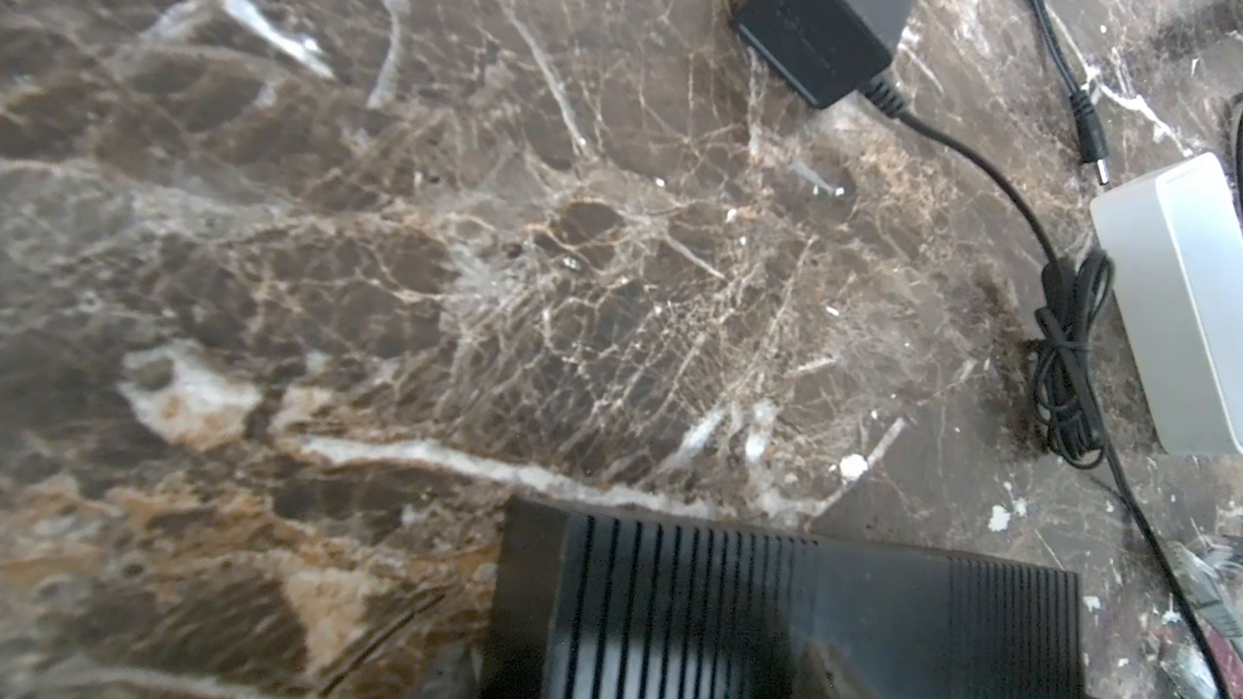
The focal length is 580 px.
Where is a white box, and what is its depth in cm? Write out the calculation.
Location: (1170, 228)
Edge pixels: (1152, 173), (1235, 453)
Apparent size = √((1235 − 1152)² + (453 − 173)²) = 292 px
Real size ≈ 10.1 cm
Distance from the camera = focal length × real size / apparent size = 580 × 10.1 / 292 = 20.1 cm
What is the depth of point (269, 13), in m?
0.098
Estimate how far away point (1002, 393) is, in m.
0.185
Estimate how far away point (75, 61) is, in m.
0.084
